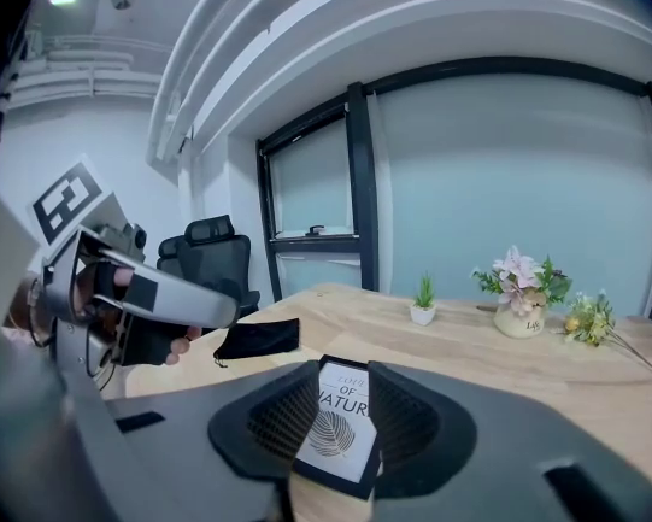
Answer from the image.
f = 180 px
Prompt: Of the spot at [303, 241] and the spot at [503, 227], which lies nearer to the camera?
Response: spot at [503, 227]

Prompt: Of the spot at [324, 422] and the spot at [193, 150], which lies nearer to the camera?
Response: spot at [324, 422]

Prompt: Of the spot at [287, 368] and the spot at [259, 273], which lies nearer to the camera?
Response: spot at [287, 368]

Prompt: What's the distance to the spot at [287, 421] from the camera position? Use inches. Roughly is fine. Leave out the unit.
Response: 3

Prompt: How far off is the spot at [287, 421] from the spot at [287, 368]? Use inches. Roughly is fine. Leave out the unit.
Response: 1

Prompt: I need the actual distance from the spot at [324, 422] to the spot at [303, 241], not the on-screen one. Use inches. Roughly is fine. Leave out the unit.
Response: 44

